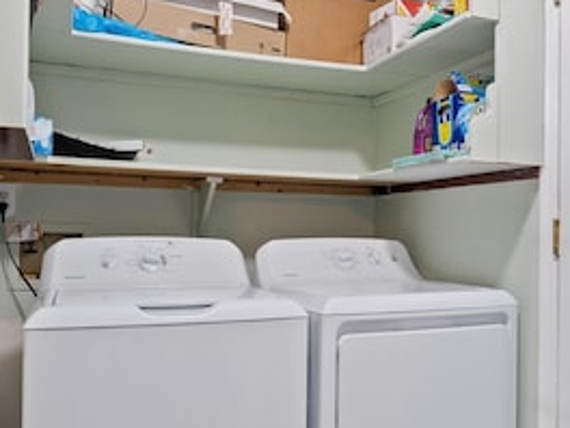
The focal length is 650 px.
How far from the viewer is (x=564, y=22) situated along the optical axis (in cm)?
188

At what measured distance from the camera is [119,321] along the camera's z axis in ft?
5.20

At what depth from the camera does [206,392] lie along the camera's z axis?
1.65 meters

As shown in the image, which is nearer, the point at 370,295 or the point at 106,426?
the point at 106,426

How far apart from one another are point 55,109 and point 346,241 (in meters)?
1.16

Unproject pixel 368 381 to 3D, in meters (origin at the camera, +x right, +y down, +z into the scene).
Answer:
(0.23, 0.47, 1.78)

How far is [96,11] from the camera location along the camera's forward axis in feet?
7.06

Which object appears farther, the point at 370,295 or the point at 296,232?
the point at 296,232

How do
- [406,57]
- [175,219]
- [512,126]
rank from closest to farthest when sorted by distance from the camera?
[512,126] → [406,57] → [175,219]

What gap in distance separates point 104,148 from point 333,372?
1077mm

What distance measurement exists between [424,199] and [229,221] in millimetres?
786

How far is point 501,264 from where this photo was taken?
6.90 ft

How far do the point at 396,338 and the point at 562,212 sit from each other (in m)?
0.62

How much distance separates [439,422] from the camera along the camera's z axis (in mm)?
1852

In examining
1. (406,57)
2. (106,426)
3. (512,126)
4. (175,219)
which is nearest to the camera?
(106,426)

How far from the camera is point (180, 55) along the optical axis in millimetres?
2243

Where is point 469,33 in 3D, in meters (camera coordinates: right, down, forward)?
(0.57, -0.55, 1.99)

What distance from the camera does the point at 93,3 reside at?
2.16 metres

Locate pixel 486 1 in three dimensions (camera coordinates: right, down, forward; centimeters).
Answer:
(59, -61, 187)

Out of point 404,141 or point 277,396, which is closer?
point 277,396

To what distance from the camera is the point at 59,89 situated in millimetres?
2465

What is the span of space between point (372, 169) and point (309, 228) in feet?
1.24

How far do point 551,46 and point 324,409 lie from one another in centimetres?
125
